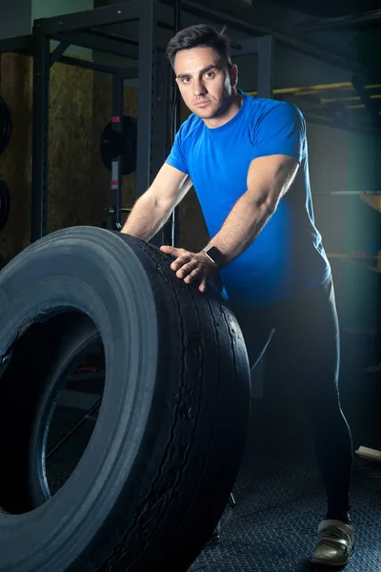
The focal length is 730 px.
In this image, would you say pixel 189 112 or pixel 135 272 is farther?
pixel 189 112

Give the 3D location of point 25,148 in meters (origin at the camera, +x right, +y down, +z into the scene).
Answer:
(-1.04, -0.86, 4.59)

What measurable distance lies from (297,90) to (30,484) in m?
3.46

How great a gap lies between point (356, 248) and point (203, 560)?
5.70 m

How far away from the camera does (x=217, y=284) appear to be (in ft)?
6.22

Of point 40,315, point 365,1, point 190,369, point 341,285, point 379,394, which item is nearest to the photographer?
point 190,369

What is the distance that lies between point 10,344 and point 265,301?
2.03 ft

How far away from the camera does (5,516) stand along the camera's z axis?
5.08ft

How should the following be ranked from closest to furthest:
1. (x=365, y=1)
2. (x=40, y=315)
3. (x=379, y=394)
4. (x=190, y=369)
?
(x=190, y=369) < (x=40, y=315) < (x=379, y=394) < (x=365, y=1)

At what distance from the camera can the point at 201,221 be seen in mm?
6066

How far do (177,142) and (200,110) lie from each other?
0.58 feet

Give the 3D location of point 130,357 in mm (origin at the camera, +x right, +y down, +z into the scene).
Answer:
(-106, 128, 1298)

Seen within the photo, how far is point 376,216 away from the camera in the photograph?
7.16m

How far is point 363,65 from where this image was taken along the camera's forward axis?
680 centimetres

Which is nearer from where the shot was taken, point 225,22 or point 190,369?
point 190,369

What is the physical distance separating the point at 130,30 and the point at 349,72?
9.22 feet

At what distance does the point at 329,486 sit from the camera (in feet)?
6.34

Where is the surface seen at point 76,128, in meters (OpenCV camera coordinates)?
(-0.77, -1.07, 4.95)

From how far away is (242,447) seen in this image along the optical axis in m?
1.37

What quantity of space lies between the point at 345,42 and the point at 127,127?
3872mm

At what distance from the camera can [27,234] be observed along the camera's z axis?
4641mm

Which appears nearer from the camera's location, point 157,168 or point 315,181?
point 157,168

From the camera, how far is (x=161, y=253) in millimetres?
1466
